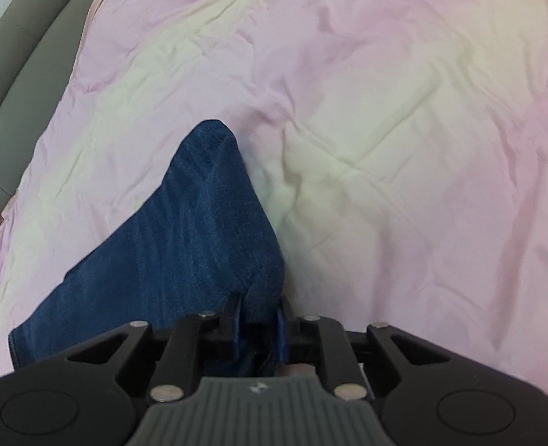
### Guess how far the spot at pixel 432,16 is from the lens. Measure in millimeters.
about 213 mm

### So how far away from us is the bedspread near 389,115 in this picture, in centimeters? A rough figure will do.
about 20 cm

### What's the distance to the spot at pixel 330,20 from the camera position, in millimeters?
about 286 mm

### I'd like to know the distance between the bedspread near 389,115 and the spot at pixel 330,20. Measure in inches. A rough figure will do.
about 6 in

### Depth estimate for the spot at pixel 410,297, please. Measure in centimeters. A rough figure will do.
about 16 cm

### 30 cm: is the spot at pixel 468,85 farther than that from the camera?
no

